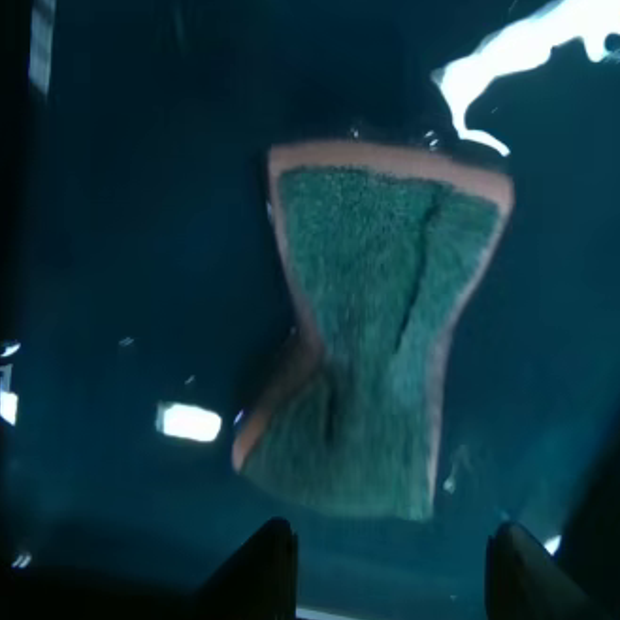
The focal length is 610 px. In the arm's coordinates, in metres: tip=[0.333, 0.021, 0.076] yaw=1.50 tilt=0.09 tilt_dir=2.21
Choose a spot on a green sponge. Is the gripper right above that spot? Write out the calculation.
Green sponge: at (362, 332)
Going straight down, the gripper lands at: (375, 383)
Gap right in the image ≈ -0.003 m
Gap up in the image ≈ 0.014 m
Image right, in the arm's axes = (cos(yaw), sin(yaw)) = (cos(1.50), sin(1.50)) = (0.071, 0.997)
Image up, in the arm's axes = (-sin(yaw), cos(yaw)) = (-0.997, 0.071)
Move = gap right · image right + gap up · image up = -0.003 · (0.071, 0.997) + 0.014 · (-0.997, 0.071) = (-0.014, -0.002) m
Goal = tip + move = (0.333, 0.021) + (-0.014, -0.002) = (0.319, 0.019) m
Length of the move = √((-0.014)² + (-0.002)²) = 0.014 m
Lined up (within 0.02 m)? 0.014 < 0.02, so yes
